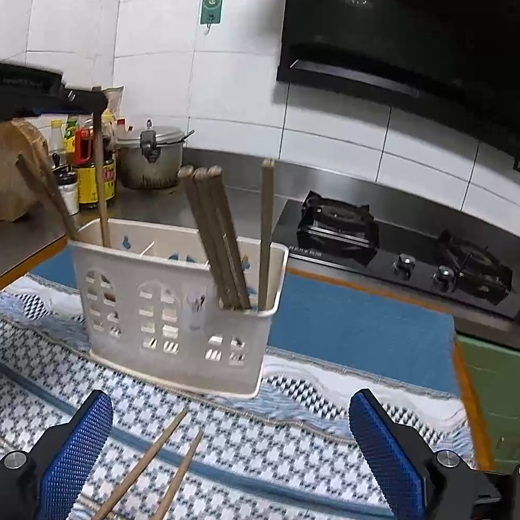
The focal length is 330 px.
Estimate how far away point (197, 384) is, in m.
0.319
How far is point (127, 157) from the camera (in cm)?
87.2
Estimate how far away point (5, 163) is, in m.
0.605
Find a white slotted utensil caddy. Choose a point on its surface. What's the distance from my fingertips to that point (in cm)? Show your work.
Where the fingertips would meet: pixel (230, 395), depth ≈ 12.9 cm
White slotted utensil caddy: pixel (157, 324), depth ≈ 28.4 cm
Forward = object depth − fingertip depth = 28.4 − 12.9 = 15.5 cm
Right of the fingertips ≈ -6.4 cm
Down from the fingertips ≈ -2.0 cm
Distance = √(forward² + right² + down²) = √(15.5² + (-6.4)² + (-2.0)²) = 16.9 cm
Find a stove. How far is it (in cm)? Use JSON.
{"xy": [324, 231], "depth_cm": 76.1}
